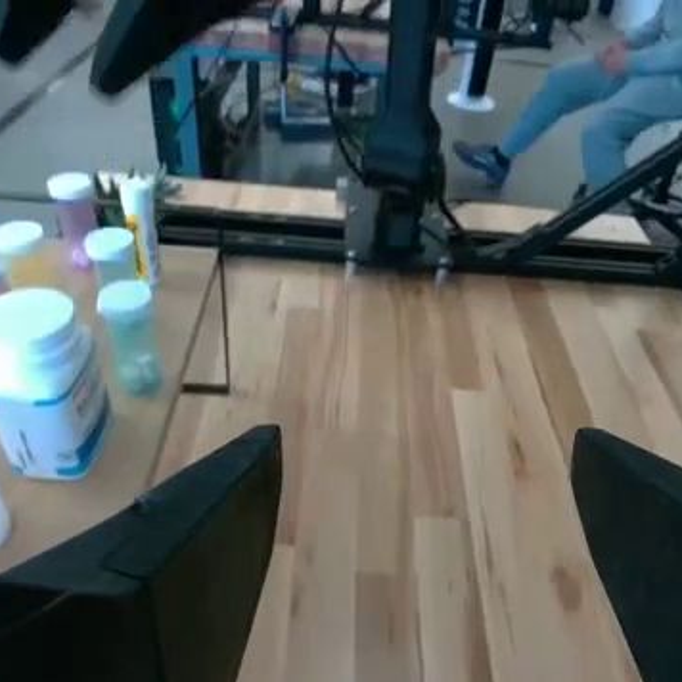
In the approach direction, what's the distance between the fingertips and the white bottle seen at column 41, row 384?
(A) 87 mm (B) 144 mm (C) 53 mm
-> B
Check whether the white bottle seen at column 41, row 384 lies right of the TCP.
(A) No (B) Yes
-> A
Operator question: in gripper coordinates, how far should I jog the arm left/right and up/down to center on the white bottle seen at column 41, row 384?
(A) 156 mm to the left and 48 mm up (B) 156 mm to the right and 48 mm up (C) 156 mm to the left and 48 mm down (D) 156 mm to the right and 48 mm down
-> C
